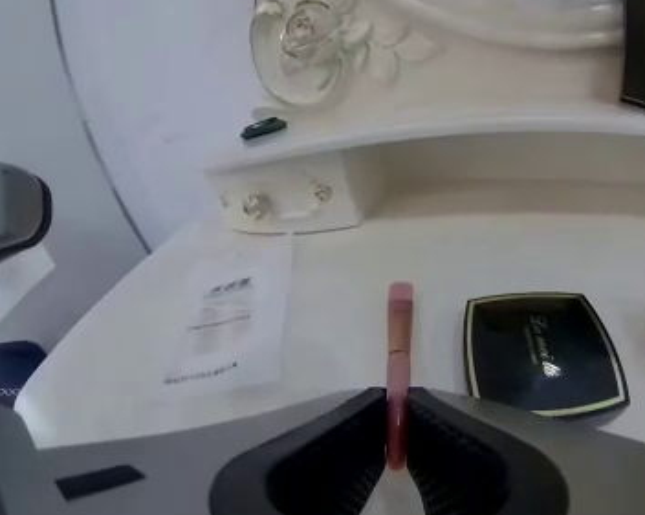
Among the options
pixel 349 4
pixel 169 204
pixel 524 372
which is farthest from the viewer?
pixel 169 204

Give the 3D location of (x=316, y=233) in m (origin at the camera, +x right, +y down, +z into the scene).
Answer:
(-0.007, -0.023, 0.272)

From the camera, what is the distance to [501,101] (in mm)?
207

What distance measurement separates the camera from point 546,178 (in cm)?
22.4

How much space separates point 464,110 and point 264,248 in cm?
22.0

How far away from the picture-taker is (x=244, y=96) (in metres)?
0.40

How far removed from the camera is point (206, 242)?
13.51 inches

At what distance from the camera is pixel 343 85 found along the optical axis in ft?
0.92

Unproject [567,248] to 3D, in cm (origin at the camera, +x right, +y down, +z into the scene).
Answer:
(16.9, -0.6, 14.4)

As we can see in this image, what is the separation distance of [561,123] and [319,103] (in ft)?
0.84

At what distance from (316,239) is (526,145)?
0.772 feet

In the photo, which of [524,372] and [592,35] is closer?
[524,372]

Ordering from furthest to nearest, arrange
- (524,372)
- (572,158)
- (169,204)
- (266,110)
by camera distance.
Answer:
(169,204)
(266,110)
(572,158)
(524,372)

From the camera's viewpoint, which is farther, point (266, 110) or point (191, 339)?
point (266, 110)

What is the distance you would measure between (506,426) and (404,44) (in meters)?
0.32

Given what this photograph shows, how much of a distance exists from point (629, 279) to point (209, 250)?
382 mm

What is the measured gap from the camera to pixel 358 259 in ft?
0.71

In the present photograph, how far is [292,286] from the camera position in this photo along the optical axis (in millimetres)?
213

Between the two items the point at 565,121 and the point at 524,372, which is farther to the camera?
the point at 565,121

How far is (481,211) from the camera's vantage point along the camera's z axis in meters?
0.21

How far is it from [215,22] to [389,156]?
0.34m

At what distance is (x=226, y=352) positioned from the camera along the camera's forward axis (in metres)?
0.18

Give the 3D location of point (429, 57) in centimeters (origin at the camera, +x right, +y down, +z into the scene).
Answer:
(9.5, -20.1, 22.4)
